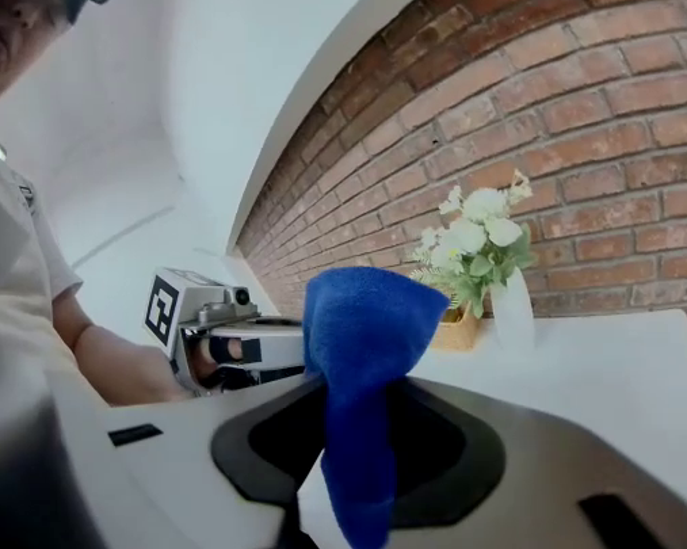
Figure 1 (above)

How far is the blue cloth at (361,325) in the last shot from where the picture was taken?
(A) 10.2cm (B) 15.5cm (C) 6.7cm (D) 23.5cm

A

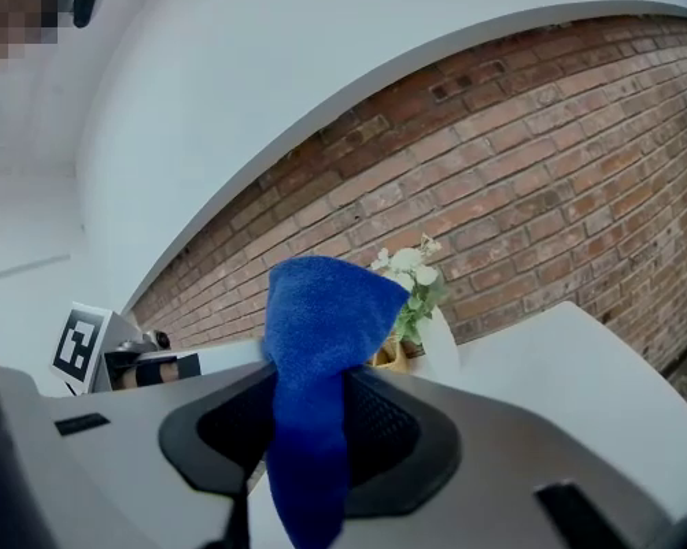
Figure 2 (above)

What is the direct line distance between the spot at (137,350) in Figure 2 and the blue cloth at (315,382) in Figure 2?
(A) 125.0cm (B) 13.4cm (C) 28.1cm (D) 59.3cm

B

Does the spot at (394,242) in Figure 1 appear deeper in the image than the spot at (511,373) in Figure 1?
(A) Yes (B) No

A

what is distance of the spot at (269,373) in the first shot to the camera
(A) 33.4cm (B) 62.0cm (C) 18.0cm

C

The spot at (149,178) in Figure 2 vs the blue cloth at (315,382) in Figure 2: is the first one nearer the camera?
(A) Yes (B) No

B

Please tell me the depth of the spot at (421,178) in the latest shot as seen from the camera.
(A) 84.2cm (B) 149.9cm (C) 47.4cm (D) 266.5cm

C

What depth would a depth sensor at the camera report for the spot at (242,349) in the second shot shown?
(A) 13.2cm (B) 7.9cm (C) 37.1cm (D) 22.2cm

A

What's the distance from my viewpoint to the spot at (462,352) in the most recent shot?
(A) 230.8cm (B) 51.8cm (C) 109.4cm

B

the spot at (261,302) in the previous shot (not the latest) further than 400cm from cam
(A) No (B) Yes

A

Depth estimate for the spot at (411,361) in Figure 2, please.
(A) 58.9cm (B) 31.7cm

A

